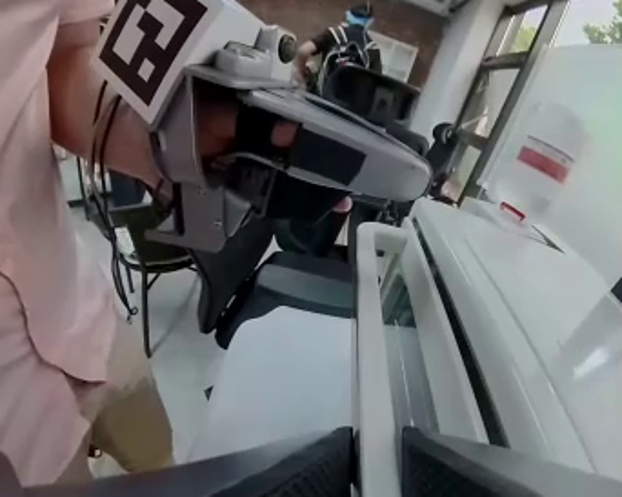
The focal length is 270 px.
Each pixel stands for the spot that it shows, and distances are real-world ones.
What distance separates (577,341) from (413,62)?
4190 mm

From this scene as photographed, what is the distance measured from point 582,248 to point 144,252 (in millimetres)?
1889

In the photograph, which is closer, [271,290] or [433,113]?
[271,290]

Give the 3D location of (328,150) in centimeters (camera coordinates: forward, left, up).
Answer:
(13.3, -0.7, 4.7)

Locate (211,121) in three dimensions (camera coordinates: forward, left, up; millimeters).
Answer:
(143, 53, 66)

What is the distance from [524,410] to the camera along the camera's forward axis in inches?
3.06

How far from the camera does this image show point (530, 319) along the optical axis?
11.2 cm

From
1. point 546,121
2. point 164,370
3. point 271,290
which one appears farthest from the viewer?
point 164,370

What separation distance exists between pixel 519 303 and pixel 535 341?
0.085 feet

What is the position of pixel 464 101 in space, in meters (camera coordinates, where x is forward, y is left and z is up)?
(2.573, -1.560, 1.673)

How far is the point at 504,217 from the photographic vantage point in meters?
0.881

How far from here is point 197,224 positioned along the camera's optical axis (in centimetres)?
18.0

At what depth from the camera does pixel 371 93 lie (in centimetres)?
83.3

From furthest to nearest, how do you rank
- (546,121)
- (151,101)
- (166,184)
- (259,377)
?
1. (546,121)
2. (259,377)
3. (166,184)
4. (151,101)

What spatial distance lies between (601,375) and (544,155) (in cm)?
99.7

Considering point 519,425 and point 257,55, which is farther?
point 257,55

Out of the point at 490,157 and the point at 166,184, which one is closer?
the point at 166,184

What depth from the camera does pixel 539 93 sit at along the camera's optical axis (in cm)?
144.8

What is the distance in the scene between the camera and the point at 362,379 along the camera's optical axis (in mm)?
110

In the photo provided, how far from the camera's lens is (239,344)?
1.392 feet

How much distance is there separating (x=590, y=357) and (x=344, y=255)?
1115 millimetres

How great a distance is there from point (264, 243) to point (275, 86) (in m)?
0.974

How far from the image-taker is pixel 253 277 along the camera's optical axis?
3.466 feet
